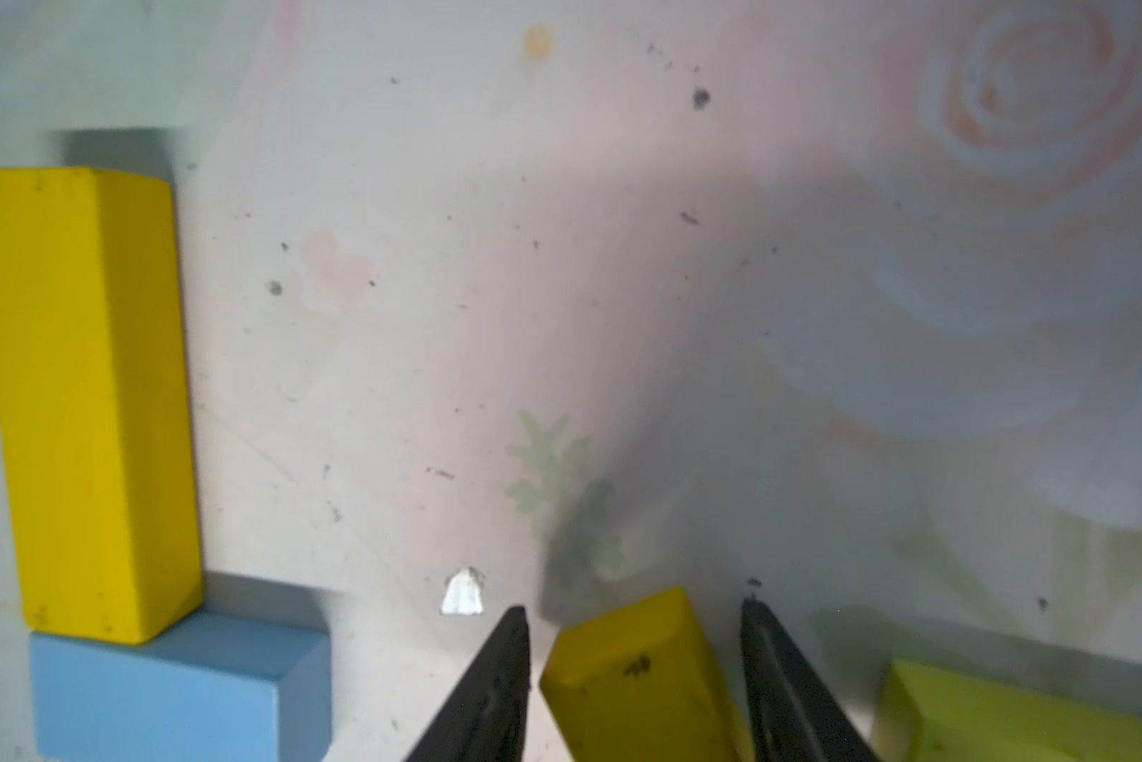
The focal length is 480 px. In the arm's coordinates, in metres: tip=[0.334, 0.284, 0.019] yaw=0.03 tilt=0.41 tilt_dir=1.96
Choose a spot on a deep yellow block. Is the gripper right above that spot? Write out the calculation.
Deep yellow block: at (630, 678)
Going straight down, the gripper lands at: (623, 620)
Offset right in the image ~ 0.003 m
Offset up in the image ~ -0.003 m
Image right, in the arm's axes = (cos(yaw), sin(yaw)) = (cos(0.03), sin(0.03)) = (1.000, 0.030)
Image up, in the arm's axes = (-sin(yaw), cos(yaw)) = (-0.030, 1.000)
Move = offset right * image right + offset up * image up = 0.003 * (1.000, 0.030) + (-0.003) * (-0.030, 1.000) = (0.003, -0.003) m
Goal = tip + move = (0.334, 0.284) + (0.003, -0.003) = (0.337, 0.281) m
Length of the move = sqrt(0.003**2 + (-0.003)**2) = 0.004 m
Lined up (within 0.02 m)? 0.004 < 0.02, so yes
